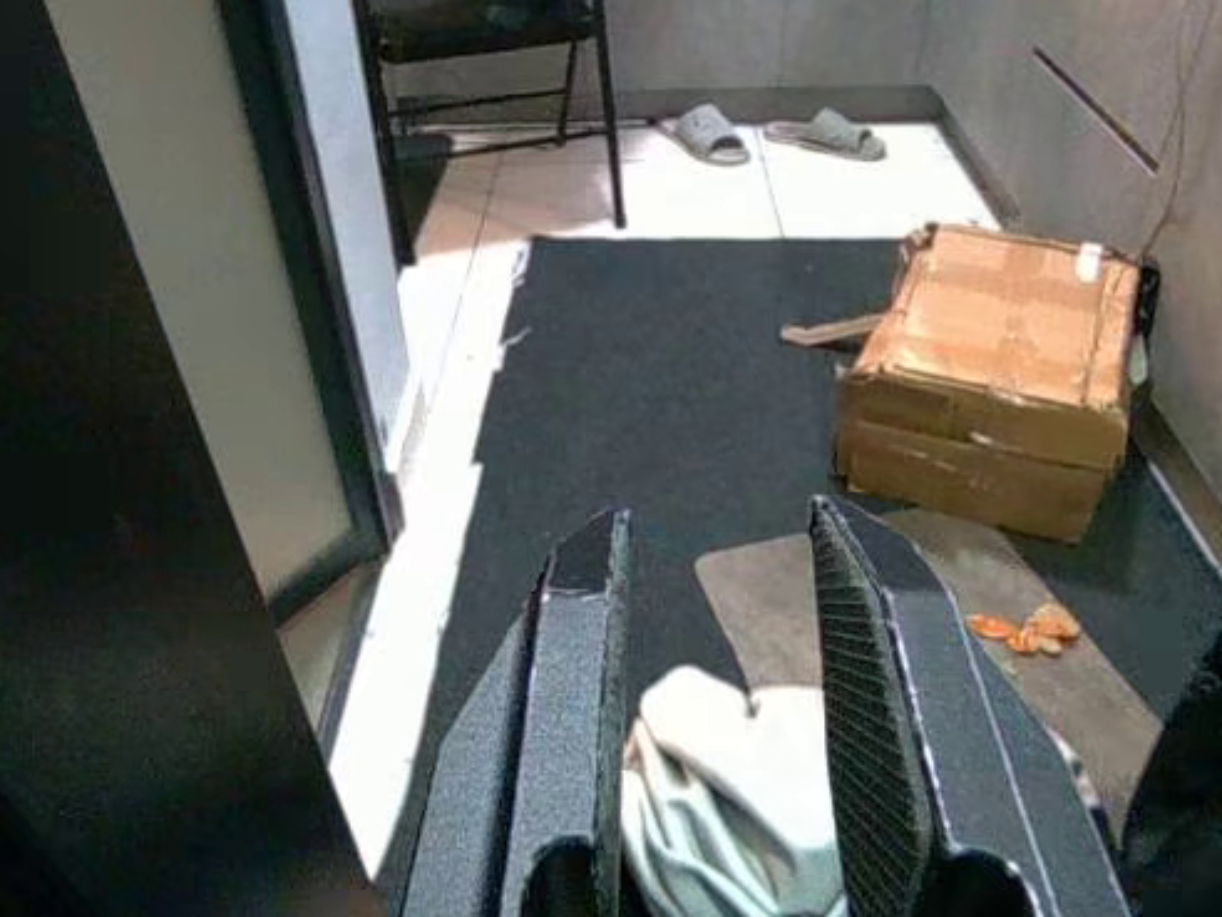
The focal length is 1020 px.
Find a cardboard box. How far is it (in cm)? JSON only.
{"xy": [994, 376], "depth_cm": 109.4}
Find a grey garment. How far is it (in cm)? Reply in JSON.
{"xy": [736, 836], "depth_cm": 36.1}
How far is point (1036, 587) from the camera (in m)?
1.106
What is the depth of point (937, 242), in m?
1.276
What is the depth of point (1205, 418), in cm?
112.9
